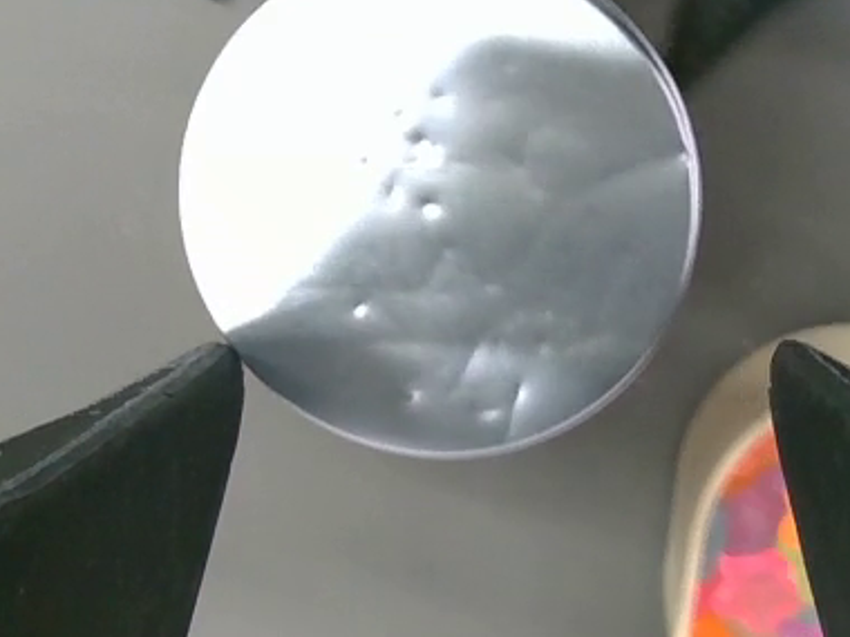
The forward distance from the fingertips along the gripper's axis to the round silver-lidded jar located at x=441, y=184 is 1.3 centimetres.
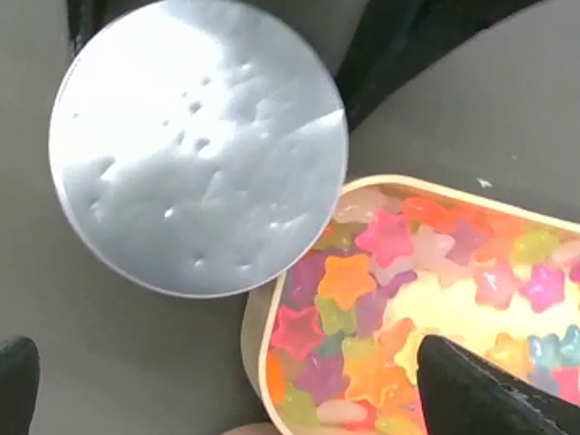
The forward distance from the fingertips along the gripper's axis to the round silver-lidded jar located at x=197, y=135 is 5.8 centimetres.
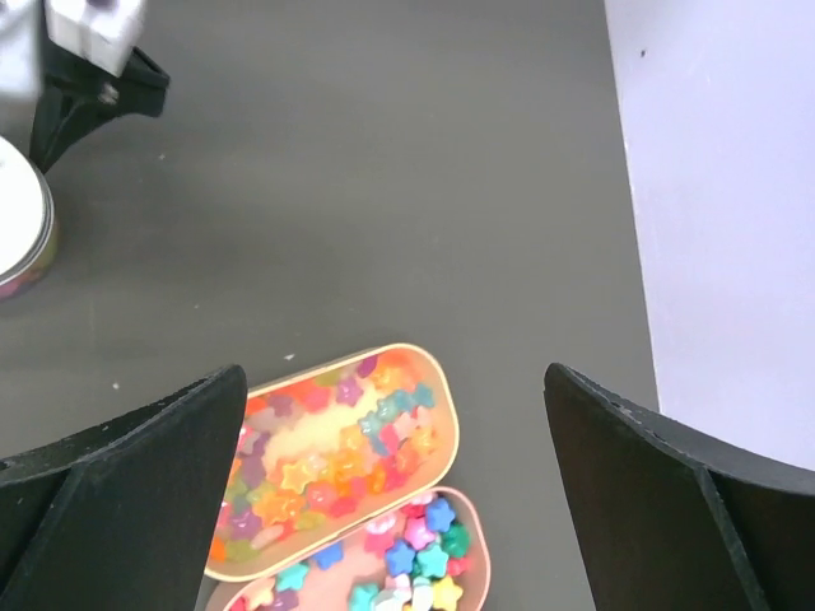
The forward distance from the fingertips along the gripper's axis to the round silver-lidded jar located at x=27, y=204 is 10.5 centimetres.
